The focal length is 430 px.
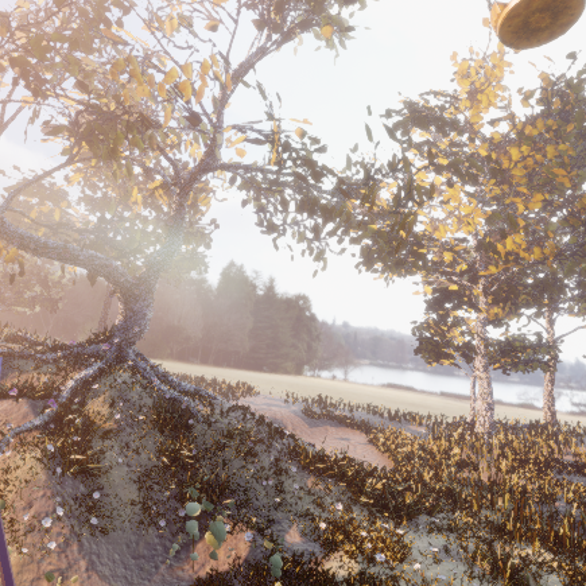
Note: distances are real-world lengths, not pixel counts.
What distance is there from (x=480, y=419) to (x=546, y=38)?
1230 inches

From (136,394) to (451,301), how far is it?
27593 millimetres

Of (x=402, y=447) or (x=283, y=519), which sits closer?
(x=283, y=519)

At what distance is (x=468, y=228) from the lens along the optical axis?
107ft

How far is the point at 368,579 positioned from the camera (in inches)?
538

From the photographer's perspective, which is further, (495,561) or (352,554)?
(495,561)

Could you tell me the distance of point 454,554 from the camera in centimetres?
1605

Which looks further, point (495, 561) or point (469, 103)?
point (469, 103)

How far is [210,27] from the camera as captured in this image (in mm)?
23132

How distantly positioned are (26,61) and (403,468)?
26.5 m

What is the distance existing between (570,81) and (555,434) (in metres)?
25.9

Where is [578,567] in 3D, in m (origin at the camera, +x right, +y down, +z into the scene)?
(9.55, 9.28, 16.49)

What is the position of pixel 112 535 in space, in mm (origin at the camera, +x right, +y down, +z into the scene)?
(-5667, 7502, 13289)

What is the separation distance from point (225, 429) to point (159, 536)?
17.6 ft

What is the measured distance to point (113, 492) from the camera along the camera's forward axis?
46.3 ft

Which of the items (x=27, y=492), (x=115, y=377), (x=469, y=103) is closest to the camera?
(x=27, y=492)

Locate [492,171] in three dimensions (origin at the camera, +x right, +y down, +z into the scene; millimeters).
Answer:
(13083, -8191, 30043)

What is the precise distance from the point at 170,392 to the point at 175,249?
785cm

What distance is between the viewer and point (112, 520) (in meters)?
13.5

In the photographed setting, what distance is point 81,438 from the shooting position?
1546 cm

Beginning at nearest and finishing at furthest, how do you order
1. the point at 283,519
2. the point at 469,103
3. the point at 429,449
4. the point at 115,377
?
the point at 283,519, the point at 115,377, the point at 429,449, the point at 469,103

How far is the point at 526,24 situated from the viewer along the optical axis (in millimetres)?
9814

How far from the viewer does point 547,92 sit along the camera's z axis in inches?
1283
